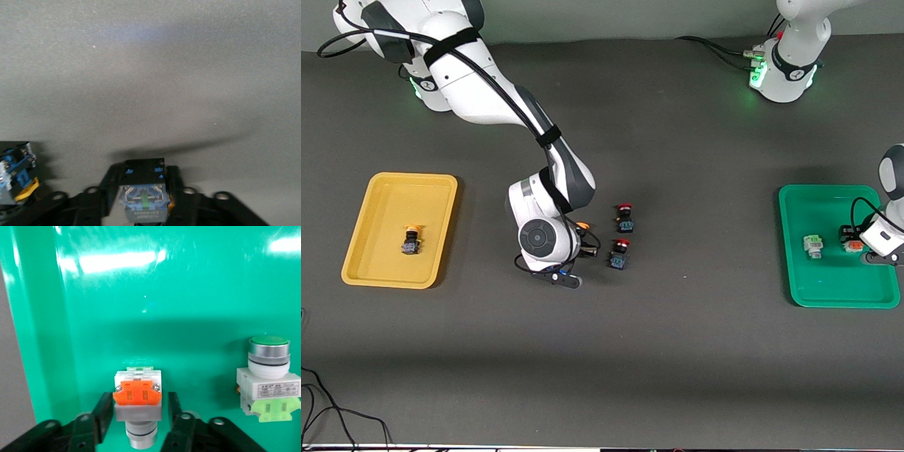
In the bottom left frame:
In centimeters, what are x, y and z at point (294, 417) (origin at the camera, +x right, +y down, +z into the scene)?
(13.3, 7.1, 16.8)

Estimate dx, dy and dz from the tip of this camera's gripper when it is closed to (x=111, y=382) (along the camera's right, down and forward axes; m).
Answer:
(-0.026, -0.025, 0.001)

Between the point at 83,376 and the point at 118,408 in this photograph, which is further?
the point at 83,376

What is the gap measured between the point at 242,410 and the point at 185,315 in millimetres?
105

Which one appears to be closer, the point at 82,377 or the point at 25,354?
the point at 25,354

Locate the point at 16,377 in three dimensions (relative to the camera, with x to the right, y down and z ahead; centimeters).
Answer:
(-12.6, 3.4, 16.7)

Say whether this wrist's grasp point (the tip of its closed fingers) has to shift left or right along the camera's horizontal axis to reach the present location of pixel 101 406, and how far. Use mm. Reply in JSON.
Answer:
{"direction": "left", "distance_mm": 27}

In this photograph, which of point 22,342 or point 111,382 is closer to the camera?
point 22,342

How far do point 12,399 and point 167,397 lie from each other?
0.486ft

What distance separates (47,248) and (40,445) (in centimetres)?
12.9

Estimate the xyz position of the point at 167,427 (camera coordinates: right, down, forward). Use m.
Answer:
(0.015, 0.084, 0.176)

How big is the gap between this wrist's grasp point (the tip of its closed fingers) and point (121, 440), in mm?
44

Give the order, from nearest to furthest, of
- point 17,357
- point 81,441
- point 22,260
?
1. point 81,441
2. point 22,260
3. point 17,357

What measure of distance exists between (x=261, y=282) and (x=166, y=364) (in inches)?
3.96

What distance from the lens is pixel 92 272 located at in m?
0.143

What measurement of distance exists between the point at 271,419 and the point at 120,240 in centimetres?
17.8

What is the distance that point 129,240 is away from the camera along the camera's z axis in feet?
0.448

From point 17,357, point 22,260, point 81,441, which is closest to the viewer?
point 81,441

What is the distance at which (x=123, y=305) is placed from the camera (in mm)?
148

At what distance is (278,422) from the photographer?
17.0cm

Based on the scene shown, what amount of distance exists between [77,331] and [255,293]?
0.149 metres

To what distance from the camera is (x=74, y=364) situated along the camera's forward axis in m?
0.161

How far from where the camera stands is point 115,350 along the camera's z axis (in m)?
0.158

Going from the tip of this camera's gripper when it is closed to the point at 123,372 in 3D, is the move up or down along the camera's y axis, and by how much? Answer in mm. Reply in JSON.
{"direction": "up", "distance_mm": 36}

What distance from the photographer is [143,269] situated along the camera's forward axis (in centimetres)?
14.1

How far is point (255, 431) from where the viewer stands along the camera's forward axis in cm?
17.3

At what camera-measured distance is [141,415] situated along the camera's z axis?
0.141 metres
